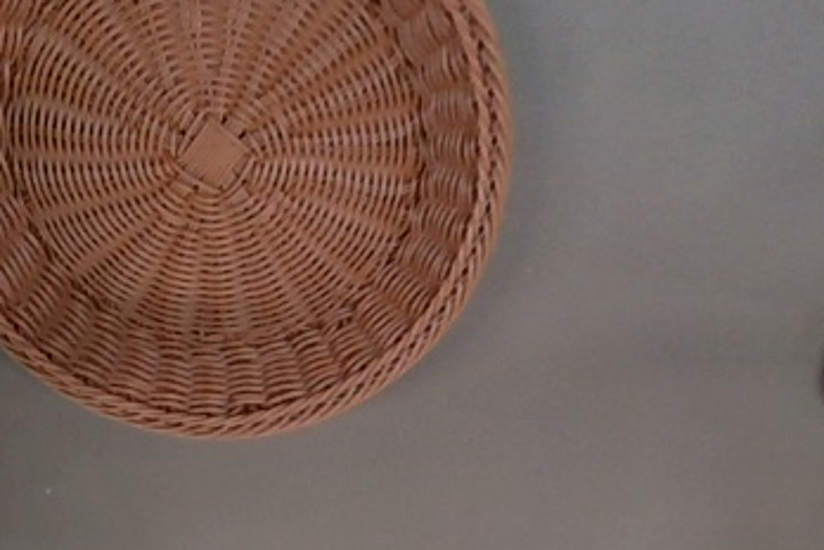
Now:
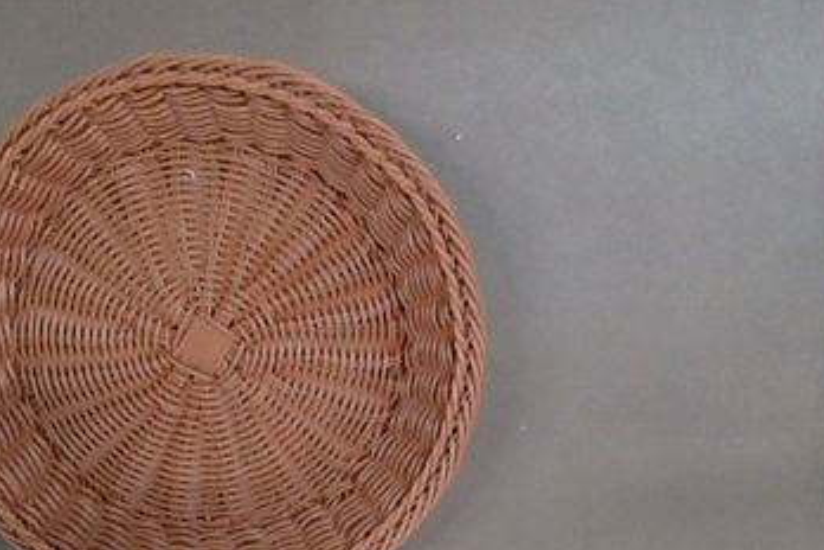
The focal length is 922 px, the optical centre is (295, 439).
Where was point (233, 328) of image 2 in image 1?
[244, 139]
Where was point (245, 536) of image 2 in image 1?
[237, 355]
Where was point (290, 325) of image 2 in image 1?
[304, 142]
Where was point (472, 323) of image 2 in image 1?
[498, 162]
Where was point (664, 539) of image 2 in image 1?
[649, 392]
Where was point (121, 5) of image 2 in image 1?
out of view
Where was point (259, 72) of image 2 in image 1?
out of view
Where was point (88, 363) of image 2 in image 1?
[87, 162]
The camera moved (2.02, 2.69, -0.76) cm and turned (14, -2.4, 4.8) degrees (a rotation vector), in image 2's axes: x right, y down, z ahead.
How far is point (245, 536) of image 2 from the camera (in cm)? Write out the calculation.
In image 1: (237, 355)
Lens distortion: small
With the camera's turn undone = (237, 355) rotated by (-14, 2.4, -4.8) degrees = (278, 585)
Disparity in y = 585 − 536 = 49 px
Pixels from centre = 585 − 439 = 146 px
Depth = (focal length × move down − pixels from centre × move ahead) / disparity = (922 × 2.69 − 146 × (-0.76)) / 49 = (2480.18 − (-110.96)) / 49 = 2591.14 / 49 = 52.9 cm
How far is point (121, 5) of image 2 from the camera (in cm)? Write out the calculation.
In image 1: out of view, so can't triangulate
Estimated depth ≈ 48.9 cm
